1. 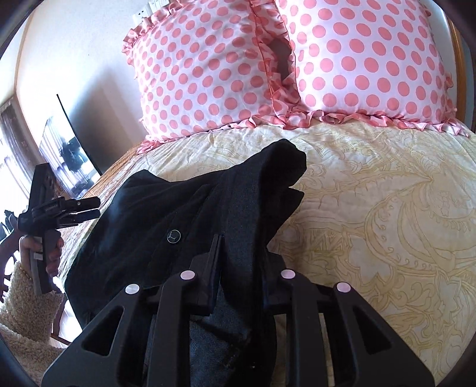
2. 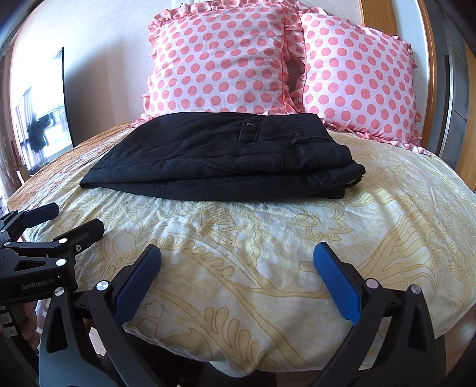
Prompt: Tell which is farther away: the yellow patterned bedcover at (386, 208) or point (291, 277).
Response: The yellow patterned bedcover at (386, 208), by depth.

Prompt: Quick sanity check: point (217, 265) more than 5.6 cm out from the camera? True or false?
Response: True.

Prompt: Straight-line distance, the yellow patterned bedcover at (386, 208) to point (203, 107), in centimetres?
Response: Somewhere around 46.3 cm.

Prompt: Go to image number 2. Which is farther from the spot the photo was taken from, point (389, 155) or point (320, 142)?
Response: I think point (389, 155).

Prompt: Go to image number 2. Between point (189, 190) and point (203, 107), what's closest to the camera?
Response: Point (189, 190) is in front.

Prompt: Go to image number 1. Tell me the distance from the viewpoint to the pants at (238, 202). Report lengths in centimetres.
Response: The depth is 12.8 cm.

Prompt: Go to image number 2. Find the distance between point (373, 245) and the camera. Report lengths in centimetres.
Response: Approximately 10.9 cm.

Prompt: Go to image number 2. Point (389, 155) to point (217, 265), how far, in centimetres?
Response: Around 37.1 cm, point to point.

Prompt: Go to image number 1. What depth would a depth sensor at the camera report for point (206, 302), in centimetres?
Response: About 6.4 cm.

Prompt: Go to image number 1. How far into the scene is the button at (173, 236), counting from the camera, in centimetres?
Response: 16.2 cm.

